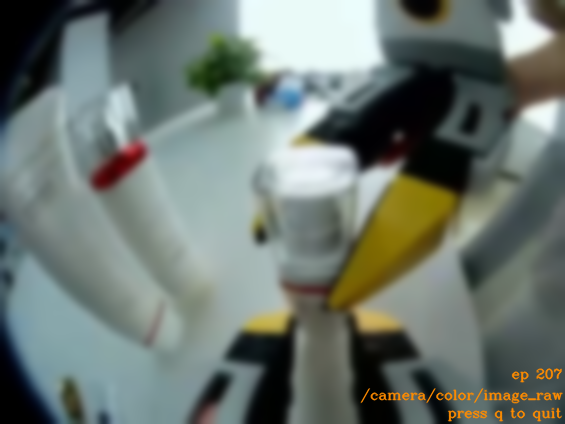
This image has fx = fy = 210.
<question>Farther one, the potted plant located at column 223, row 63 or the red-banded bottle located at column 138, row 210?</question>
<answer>the potted plant</answer>
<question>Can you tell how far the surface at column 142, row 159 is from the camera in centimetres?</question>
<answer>about 10.1 centimetres</answer>
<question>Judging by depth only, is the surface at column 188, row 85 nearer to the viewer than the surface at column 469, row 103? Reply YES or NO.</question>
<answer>NO</answer>
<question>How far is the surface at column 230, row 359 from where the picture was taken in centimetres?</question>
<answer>about 6.6 centimetres</answer>
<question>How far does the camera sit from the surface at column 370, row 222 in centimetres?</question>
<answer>about 5.9 centimetres</answer>
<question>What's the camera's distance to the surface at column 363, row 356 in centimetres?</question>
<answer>about 6.2 centimetres</answer>
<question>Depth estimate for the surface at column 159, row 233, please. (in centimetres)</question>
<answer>about 11.8 centimetres</answer>
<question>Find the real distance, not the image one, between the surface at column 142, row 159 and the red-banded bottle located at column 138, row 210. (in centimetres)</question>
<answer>about 2.9 centimetres</answer>
